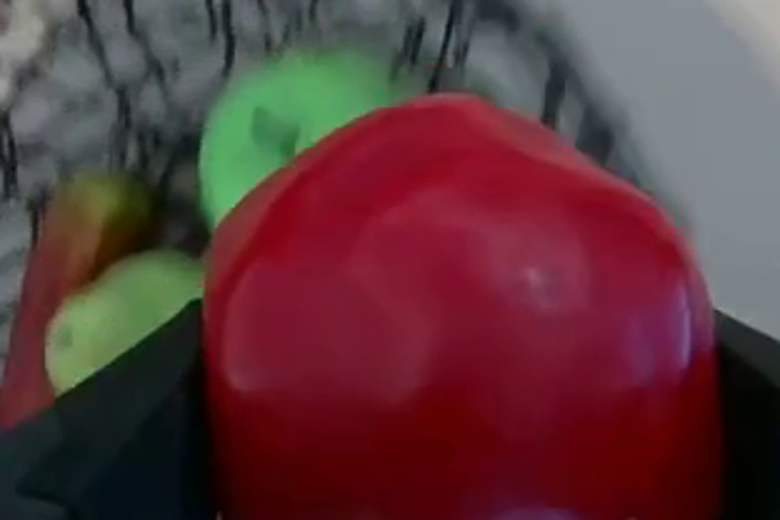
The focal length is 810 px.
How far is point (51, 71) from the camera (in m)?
0.374
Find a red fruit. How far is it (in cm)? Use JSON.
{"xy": [461, 318], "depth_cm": 7.8}
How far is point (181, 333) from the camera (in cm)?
9.0
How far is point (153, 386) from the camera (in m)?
0.076
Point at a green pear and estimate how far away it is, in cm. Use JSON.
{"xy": [301, 96], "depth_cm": 26.5}
